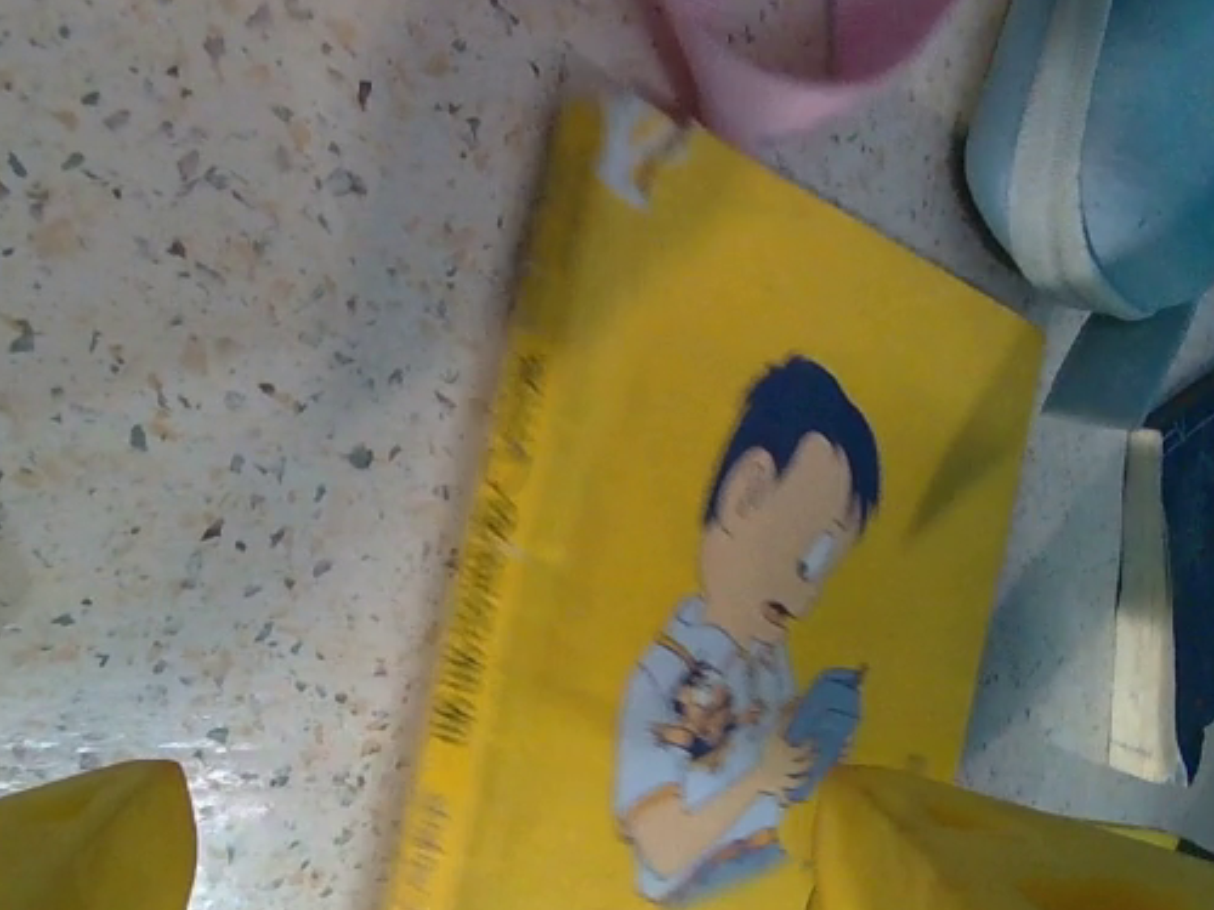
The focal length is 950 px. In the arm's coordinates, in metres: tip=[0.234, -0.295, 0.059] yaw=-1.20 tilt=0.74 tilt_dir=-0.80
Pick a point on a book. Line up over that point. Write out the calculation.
Book: pixel (732, 617)
Where the gripper would land: (282, 666)
Error right in the picture ≈ 0.080 m
Error up in the picture ≈ -0.009 m, ignoring height (the point only appears above the landing spot because of the viewpoint)
Picture right, in the arm's axes = (cos(yaw), sin(yaw)) = (cos(-1.20), sin(-1.20)) = (0.362, -0.932)
Picture up, in the arm's axes = (-sin(yaw), cos(yaw)) = (0.932, 0.362)
Move = error right × picture right + error up × picture up = 0.080 × (0.362, -0.932) + (-0.009) × (0.932, 0.362) = (0.021, -0.078) m
Target = tip + move = (0.234, -0.295) + (0.021, -0.078) = (0.255, -0.373) m
Distance to move = √(0.021² + (-0.078)²) = 0.081 m
Lined up already (within 0.02 m)? 0.081 ≥ 0.02, so no
